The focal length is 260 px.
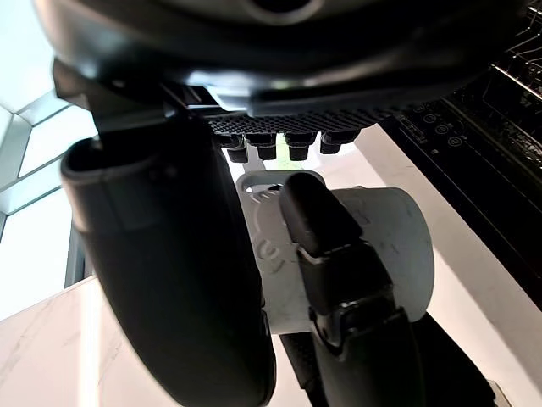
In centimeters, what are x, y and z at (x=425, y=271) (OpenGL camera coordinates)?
(6.2, -2.6, -10.6)

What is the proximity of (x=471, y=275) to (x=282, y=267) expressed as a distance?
21.7 centimetres

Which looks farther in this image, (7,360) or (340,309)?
(7,360)

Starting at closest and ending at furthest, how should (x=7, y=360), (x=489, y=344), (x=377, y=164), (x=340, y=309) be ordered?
(x=340, y=309), (x=489, y=344), (x=377, y=164), (x=7, y=360)

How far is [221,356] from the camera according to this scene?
62 millimetres

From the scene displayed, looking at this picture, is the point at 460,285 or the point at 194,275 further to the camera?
the point at 460,285

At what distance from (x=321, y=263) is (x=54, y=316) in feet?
3.019

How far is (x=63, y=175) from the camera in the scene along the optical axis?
4.5cm

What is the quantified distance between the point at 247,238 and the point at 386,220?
0.065 meters

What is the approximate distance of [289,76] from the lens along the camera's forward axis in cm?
5.0

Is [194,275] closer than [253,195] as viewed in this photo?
Yes

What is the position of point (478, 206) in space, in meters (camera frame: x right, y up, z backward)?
(0.220, 0.002, -0.276)

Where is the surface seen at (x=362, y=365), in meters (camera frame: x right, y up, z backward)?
(0.022, -0.040, -0.066)

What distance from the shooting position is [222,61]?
0.047 metres

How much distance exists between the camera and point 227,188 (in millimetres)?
62

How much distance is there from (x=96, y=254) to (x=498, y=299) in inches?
11.15

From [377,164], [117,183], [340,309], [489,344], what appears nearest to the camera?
[117,183]

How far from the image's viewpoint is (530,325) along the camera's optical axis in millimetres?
198

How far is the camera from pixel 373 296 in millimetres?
66

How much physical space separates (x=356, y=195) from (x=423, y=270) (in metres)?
0.041

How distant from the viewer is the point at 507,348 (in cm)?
19.7

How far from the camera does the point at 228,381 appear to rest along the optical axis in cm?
6.5

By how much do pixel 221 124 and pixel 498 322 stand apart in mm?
263
